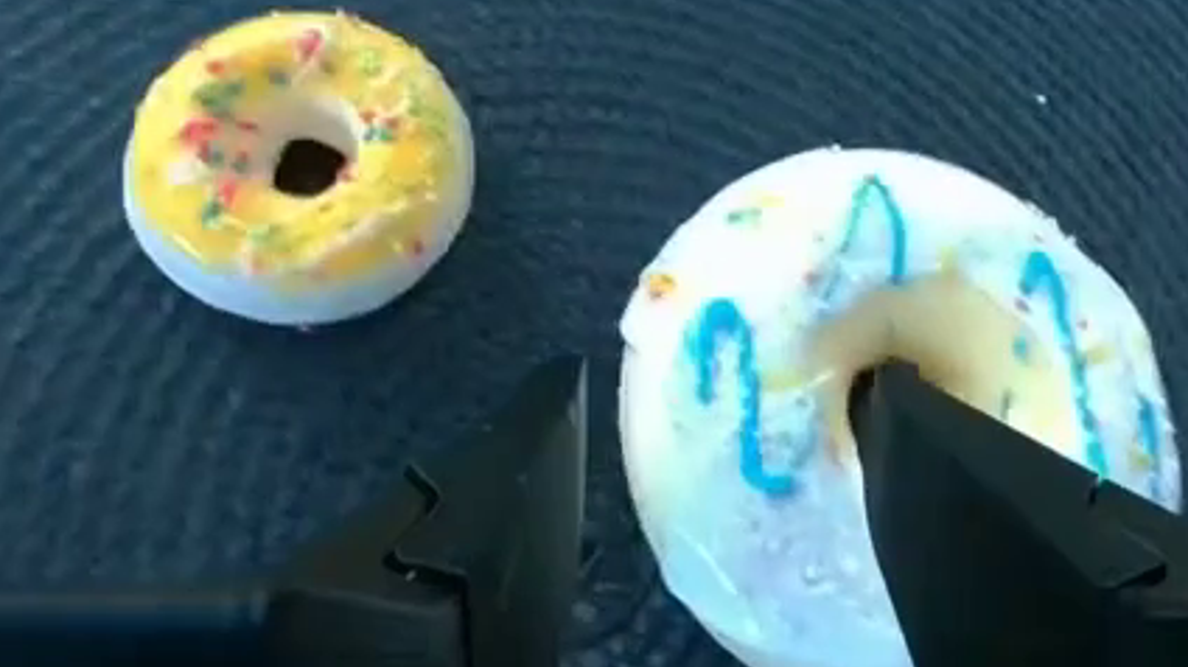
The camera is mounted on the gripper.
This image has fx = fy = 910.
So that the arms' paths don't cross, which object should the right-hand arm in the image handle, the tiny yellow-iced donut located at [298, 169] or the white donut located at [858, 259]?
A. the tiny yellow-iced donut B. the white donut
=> B.
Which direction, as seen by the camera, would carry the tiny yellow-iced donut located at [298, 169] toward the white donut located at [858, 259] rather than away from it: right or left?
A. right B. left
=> A.
